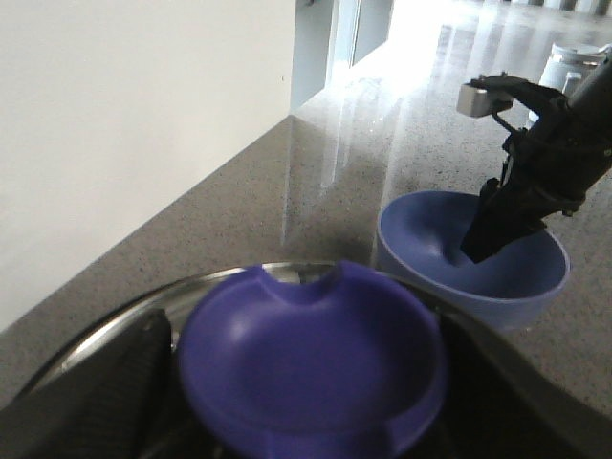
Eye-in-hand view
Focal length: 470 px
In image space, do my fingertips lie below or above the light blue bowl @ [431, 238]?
below
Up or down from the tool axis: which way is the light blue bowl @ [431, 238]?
down
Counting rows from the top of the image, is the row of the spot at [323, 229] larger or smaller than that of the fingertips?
smaller
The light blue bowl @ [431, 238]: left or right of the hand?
right
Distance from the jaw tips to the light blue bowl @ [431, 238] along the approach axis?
12.4 inches
